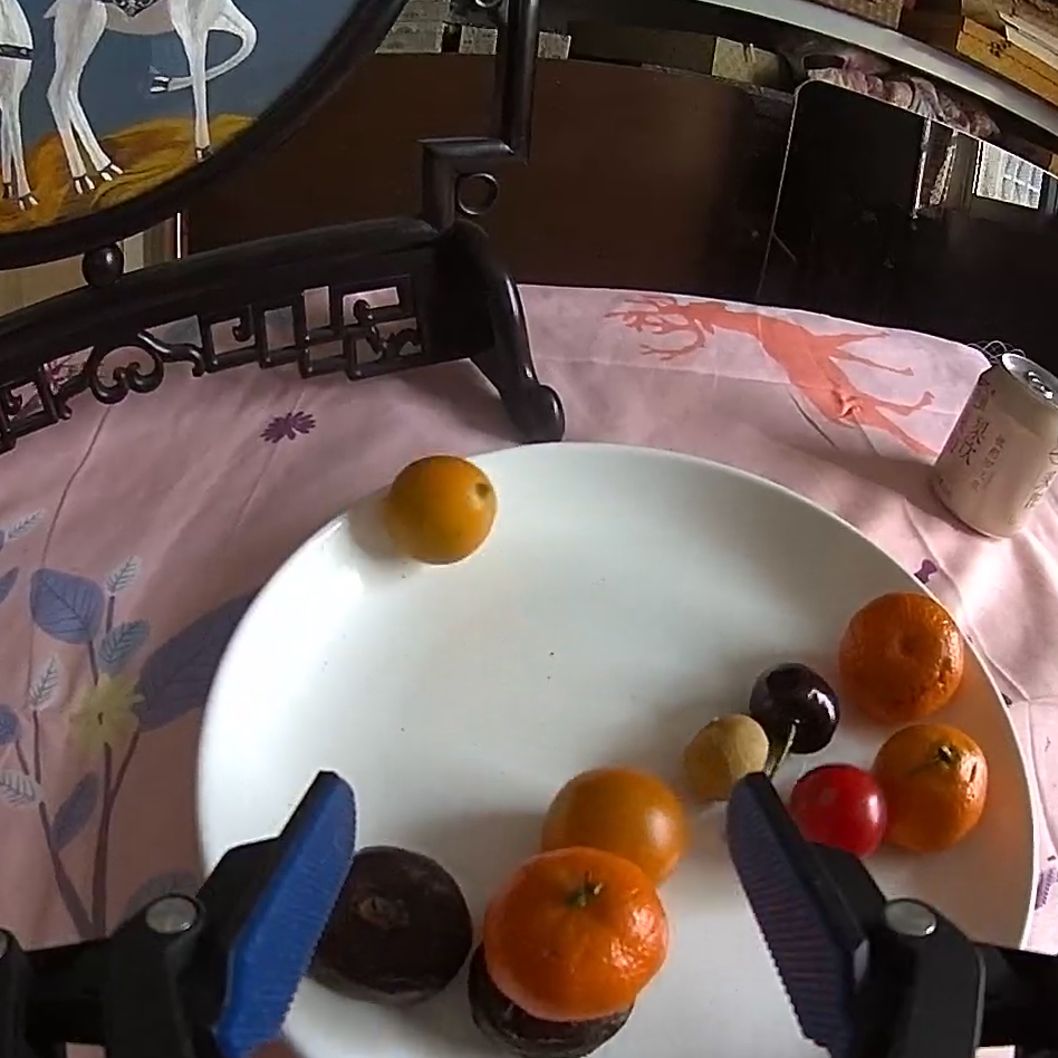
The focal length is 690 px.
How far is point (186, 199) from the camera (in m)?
0.226
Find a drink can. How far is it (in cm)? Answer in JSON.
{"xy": [1004, 445], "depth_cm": 28.6}
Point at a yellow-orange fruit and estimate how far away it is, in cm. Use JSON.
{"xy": [439, 507], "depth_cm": 21.7}
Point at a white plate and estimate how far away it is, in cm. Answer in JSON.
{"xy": [539, 622], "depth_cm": 24.2}
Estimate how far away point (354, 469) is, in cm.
29.8
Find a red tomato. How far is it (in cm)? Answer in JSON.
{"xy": [837, 808], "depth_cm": 17.1}
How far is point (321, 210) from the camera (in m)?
0.850
